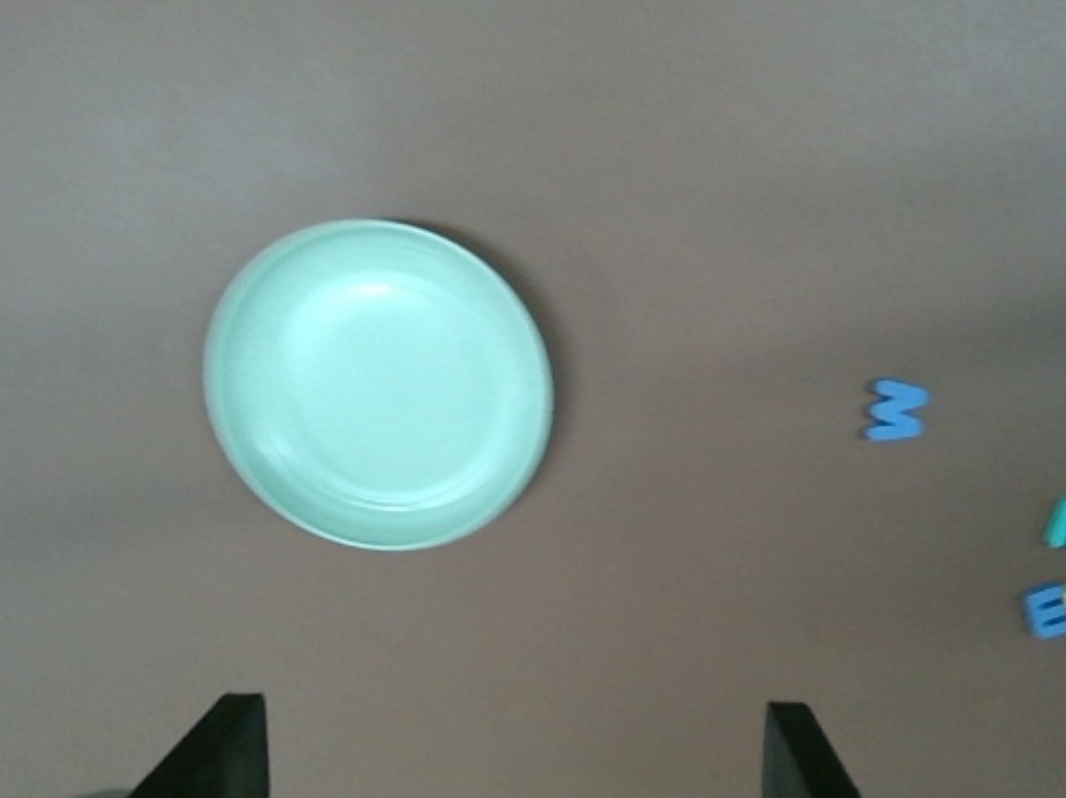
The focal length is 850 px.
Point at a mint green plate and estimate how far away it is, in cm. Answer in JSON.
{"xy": [381, 388], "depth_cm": 51.4}
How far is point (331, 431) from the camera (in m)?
0.523
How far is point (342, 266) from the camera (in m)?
0.490
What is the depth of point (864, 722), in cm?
58.8
